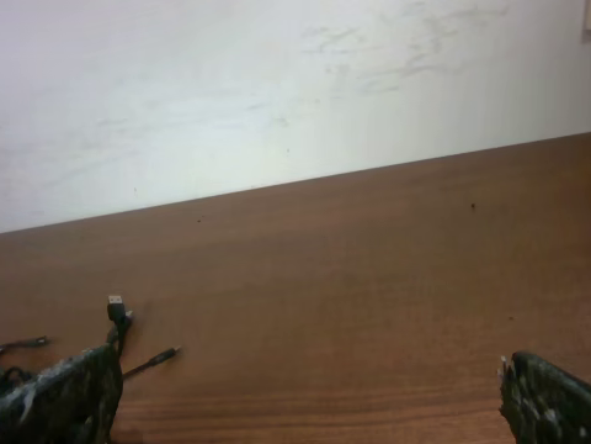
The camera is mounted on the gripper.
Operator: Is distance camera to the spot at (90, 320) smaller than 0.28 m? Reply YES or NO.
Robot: NO
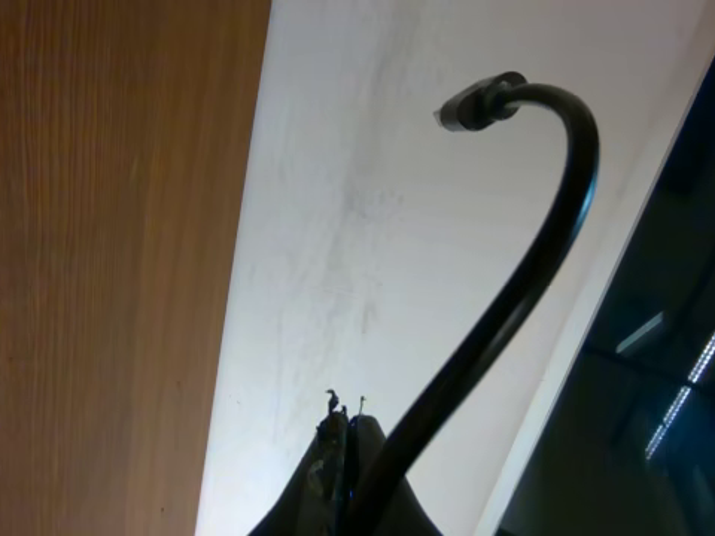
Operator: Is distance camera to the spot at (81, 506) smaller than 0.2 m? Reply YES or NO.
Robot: NO
